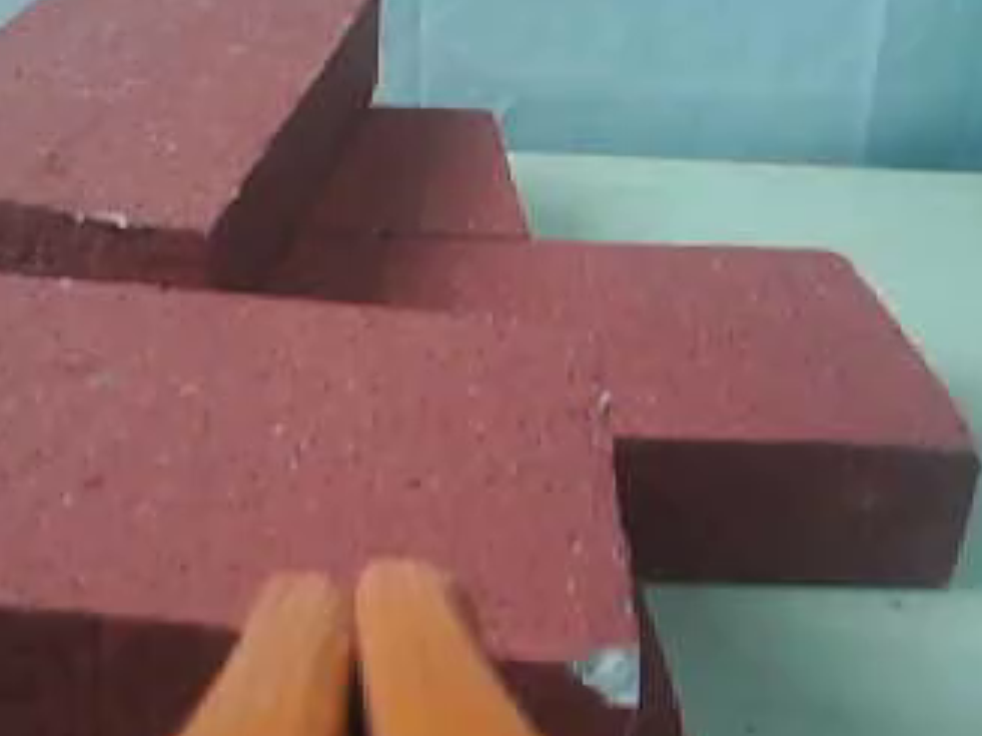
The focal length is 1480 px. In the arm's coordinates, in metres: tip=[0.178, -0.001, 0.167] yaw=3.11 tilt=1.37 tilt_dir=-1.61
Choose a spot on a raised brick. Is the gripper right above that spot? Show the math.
Raised brick: pixel (76, 443)
Where the gripper would land: below the image
Offset right in the image ≈ -0.055 m
Offset up in the image ≈ 0.154 m
Image right, in the arm's axes = (cos(yaw), sin(yaw)) = (cos(3.11), sin(3.11)) = (-1.000, 0.032)
Image up, in the arm's axes = (-sin(yaw), cos(yaw)) = (-0.032, -1.000)
Move = offset right × image right + offset up × image up = -0.055 × (-1.000, 0.032) + 0.154 × (-0.032, -1.000) = (0.050, -0.156) m
Goal = tip + move = (0.178, -0.001) + (0.050, -0.156) = (0.228, -0.157) m
Distance to move = √(0.050² + (-0.156)²) = 0.164 m
Lined up (within 0.02 m)? 0.164 ≥ 0.02, so no
